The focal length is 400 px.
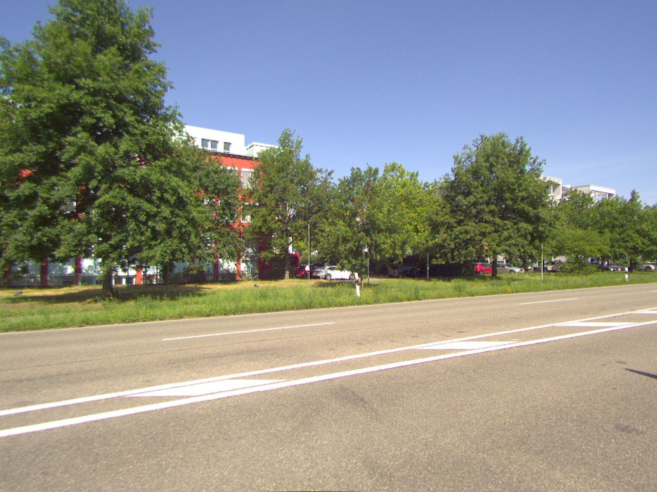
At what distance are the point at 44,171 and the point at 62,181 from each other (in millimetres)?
3756

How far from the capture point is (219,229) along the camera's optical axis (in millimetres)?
29534

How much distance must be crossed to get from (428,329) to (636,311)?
6.54m

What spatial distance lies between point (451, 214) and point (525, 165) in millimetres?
8549

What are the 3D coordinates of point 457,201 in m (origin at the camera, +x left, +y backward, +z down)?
(-11.19, -35.55, -3.67)

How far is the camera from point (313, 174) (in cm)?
3658

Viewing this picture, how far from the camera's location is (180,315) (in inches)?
436

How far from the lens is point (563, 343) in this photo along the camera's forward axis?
269 inches

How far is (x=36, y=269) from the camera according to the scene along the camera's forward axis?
33.6 metres

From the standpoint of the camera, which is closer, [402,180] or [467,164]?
[467,164]

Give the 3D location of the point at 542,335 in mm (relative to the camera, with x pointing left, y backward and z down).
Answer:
(-3860, -7433, 1558)

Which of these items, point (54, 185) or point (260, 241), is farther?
point (260, 241)

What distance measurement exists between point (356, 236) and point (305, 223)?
13211mm

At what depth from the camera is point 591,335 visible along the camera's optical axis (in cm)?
751

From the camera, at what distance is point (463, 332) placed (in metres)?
7.63

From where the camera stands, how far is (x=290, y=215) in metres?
41.1

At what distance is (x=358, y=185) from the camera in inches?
1075

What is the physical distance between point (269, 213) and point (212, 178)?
6.07m

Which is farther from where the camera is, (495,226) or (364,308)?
(495,226)

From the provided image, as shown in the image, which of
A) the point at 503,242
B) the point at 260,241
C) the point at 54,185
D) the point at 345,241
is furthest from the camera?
the point at 260,241

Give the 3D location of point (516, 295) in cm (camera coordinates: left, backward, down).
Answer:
(-736, -1610, 188)

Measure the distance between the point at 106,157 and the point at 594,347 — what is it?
16.8 meters

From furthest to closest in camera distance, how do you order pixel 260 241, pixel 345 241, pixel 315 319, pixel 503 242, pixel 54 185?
1. pixel 260 241
2. pixel 503 242
3. pixel 345 241
4. pixel 54 185
5. pixel 315 319
